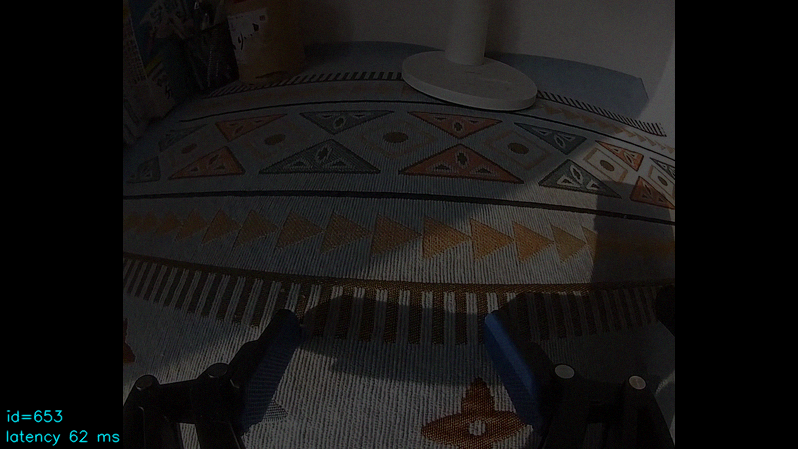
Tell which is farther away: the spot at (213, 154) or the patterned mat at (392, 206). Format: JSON {"estimate": "spot at (213, 154)"}
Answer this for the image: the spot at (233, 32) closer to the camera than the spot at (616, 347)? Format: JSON {"estimate": false}
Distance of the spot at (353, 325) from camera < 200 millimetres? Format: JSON {"estimate": true}
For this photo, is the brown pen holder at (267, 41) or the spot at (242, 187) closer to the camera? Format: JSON {"estimate": "spot at (242, 187)"}
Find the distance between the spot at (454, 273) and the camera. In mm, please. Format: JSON {"estimate_mm": 136}
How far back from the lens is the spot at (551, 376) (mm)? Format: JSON {"estimate_mm": 67}
